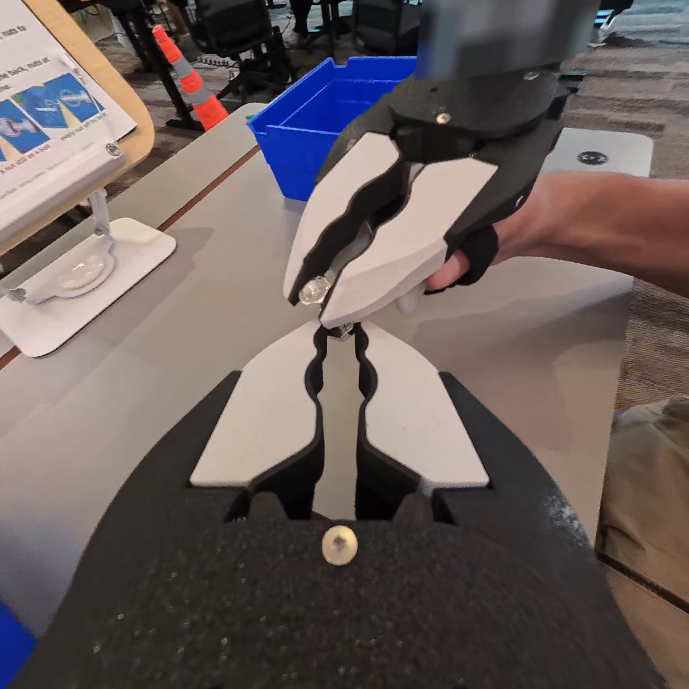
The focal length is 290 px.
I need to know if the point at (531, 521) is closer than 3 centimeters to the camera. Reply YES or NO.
NO.

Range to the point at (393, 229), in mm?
115 millimeters, roughly.

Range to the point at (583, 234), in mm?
About 198 millimeters.

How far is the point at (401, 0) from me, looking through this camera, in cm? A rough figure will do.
147 centimeters or so.

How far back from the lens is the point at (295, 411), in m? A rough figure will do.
0.08 meters from the camera.

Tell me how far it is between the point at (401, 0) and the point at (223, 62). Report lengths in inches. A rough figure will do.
It comes to 94 inches.

